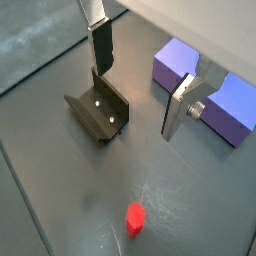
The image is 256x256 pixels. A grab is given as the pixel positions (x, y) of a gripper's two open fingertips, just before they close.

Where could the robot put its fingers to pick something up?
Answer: [[119, 214], [150, 227]]

